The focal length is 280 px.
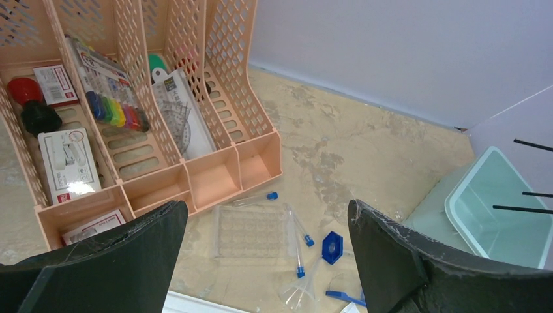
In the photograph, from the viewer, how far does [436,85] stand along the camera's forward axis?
726 millimetres

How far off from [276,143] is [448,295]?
1.383 feet

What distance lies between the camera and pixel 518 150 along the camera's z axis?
773 mm

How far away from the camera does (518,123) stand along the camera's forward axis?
786mm

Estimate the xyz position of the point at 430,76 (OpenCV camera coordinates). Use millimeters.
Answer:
(375, -206, 695)

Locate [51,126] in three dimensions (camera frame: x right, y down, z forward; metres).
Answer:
(-0.322, -0.046, 0.388)

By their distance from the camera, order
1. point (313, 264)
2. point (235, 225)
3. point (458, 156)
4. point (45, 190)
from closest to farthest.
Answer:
point (45, 190) < point (235, 225) < point (313, 264) < point (458, 156)

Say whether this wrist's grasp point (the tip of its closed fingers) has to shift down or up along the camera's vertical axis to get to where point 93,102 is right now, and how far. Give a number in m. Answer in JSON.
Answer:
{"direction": "up", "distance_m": 0.100}

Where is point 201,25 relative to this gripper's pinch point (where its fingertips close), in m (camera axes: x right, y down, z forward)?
(-0.099, -0.206, 0.229)

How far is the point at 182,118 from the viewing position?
18.28 inches

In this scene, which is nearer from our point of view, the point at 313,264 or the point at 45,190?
the point at 45,190

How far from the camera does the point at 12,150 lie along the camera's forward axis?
0.38 meters

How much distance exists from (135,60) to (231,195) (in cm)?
24.6

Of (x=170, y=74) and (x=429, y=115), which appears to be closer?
(x=170, y=74)

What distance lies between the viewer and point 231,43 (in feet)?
1.58

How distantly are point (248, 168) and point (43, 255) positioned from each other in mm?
440

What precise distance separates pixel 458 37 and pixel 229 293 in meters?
0.67

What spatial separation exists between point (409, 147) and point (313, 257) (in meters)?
0.43

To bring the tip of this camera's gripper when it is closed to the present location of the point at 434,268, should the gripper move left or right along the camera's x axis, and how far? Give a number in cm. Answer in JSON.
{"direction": "right", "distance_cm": 4.5}

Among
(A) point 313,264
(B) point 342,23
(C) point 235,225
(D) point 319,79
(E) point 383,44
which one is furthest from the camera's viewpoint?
(D) point 319,79

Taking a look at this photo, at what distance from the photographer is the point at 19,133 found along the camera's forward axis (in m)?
0.37

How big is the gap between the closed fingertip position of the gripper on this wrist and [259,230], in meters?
0.34

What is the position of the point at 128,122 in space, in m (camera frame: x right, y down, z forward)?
(-0.227, -0.054, 0.414)

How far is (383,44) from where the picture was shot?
1.979 feet

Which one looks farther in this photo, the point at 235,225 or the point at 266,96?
the point at 266,96

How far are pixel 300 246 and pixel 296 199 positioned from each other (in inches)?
3.39

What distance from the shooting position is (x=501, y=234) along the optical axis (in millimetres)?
659
